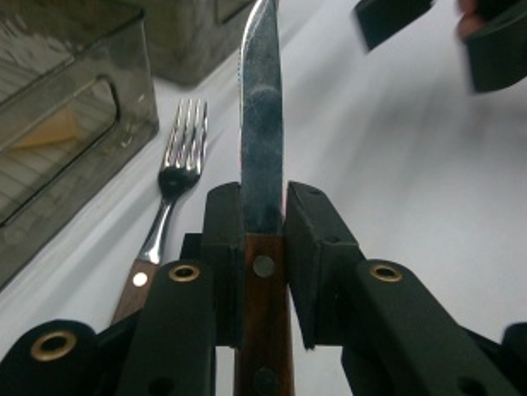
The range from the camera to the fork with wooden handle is 22.1 cm.
